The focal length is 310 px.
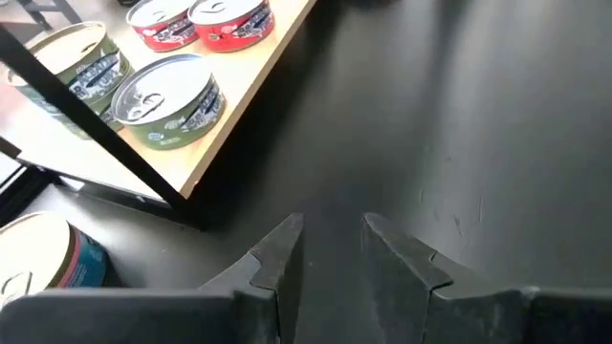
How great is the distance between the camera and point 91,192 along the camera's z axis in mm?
309

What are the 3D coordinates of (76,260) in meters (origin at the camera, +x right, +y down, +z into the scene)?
(-0.170, 0.063, 0.226)

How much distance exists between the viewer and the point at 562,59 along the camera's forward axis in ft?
0.934

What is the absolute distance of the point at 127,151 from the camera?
0.182 m

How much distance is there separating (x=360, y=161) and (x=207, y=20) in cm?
21.0

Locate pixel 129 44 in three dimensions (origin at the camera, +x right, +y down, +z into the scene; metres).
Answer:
(-0.223, -0.163, 0.384)

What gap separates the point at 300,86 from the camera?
342 millimetres

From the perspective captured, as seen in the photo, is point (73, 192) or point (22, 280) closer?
point (22, 280)

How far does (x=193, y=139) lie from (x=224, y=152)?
5.5cm

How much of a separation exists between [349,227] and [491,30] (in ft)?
0.902

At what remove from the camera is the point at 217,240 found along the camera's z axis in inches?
9.81

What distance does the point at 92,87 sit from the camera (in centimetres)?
25.1

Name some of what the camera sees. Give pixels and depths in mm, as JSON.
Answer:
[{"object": "green-and-blue label", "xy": [202, 112], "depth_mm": 247}]

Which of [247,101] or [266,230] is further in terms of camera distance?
[247,101]

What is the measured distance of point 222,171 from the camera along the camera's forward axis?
292mm

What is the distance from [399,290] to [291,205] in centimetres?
18.4

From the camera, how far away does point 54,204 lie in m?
0.314
